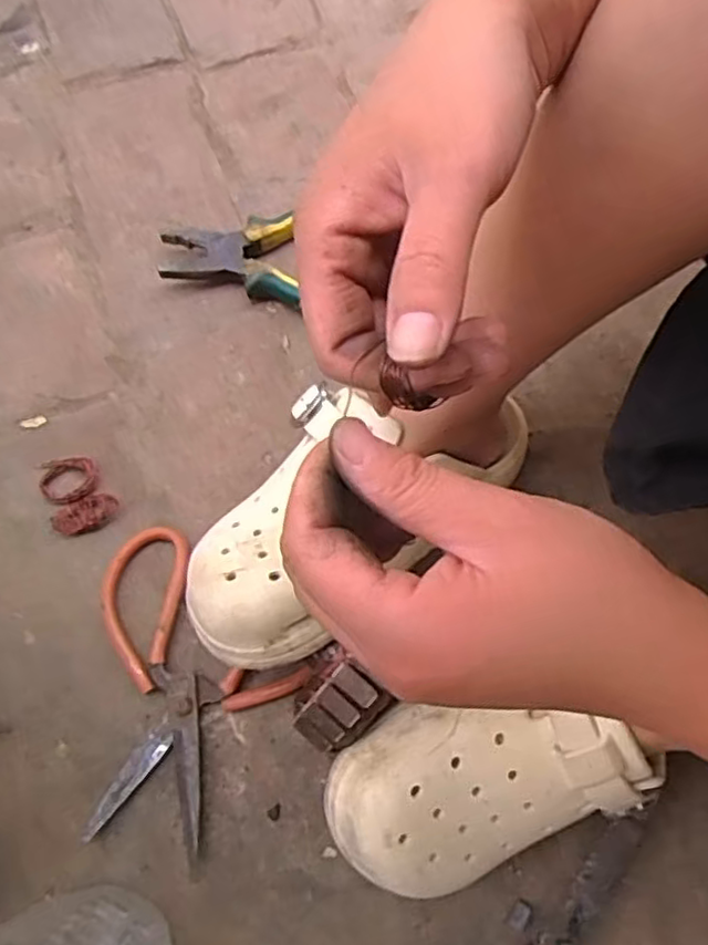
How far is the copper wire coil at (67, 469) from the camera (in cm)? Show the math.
Endpoints: (39, 481), (100, 481)
True span: about 4.2 cm
Span in the image = 100 - 39 = 61 px
Focal length: about 720 px
Distance = focal length * true span / span in the image = 720 * 4.2 / 61 = 49.6 cm
